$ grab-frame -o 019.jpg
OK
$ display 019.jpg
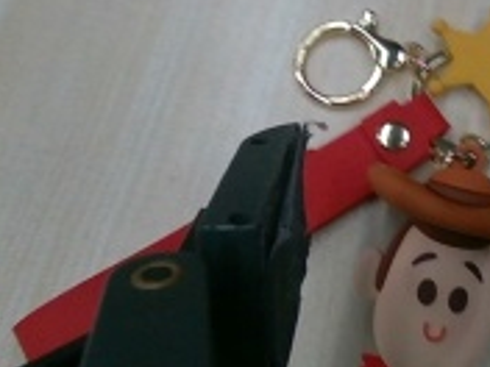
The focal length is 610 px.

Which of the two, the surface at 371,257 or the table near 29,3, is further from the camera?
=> The table near 29,3
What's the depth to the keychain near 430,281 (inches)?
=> 4.7 inches
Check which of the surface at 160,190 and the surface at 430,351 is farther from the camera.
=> The surface at 160,190
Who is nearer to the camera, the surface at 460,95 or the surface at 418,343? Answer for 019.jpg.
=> The surface at 418,343
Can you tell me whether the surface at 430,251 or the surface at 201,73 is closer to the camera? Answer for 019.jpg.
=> The surface at 430,251
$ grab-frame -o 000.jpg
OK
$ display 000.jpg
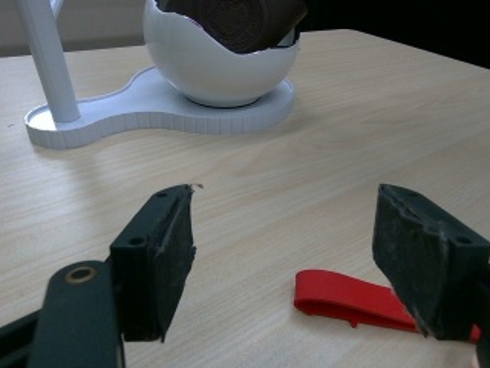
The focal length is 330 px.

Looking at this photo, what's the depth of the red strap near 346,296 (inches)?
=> 5.8 inches
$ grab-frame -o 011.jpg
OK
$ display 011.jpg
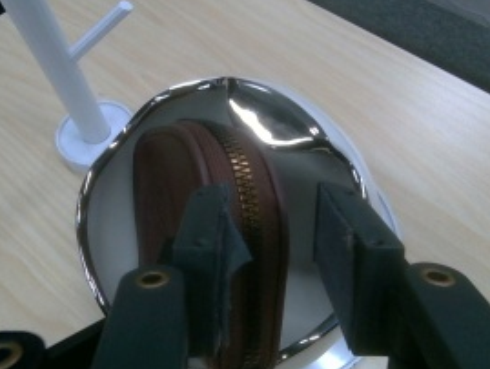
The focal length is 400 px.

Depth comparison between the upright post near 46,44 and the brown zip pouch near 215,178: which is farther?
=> The upright post
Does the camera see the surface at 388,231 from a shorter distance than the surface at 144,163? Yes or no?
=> Yes
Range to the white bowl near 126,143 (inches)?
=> 7.3 inches
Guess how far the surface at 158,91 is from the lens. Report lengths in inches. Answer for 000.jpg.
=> 12.7 inches
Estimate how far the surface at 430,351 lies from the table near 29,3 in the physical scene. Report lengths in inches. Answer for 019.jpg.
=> 5.6 inches
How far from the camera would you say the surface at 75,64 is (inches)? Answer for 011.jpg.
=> 9.1 inches
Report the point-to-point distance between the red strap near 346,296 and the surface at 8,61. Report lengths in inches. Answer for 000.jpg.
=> 18.2 inches
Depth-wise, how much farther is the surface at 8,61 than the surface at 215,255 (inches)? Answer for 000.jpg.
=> 9.0 inches
